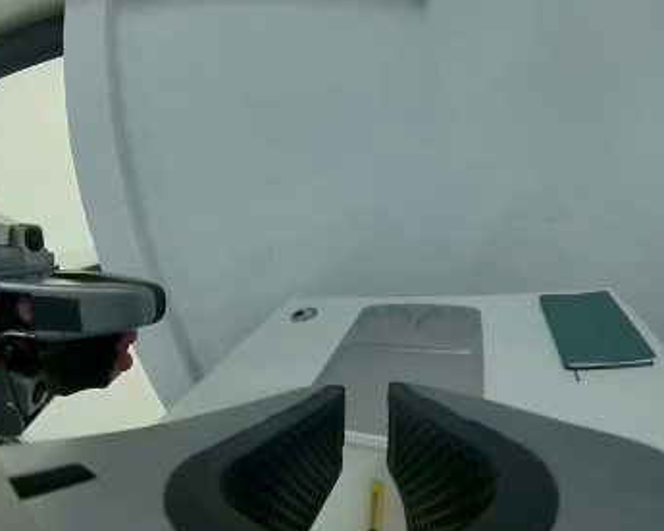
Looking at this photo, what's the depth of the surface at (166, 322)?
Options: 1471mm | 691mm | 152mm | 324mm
691mm
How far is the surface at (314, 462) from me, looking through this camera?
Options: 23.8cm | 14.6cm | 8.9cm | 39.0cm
8.9cm
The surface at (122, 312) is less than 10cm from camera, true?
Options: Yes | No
No
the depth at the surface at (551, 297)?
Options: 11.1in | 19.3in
19.3in
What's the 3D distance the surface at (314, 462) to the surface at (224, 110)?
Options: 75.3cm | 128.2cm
75.3cm
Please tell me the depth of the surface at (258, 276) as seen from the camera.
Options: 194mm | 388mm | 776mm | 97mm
776mm
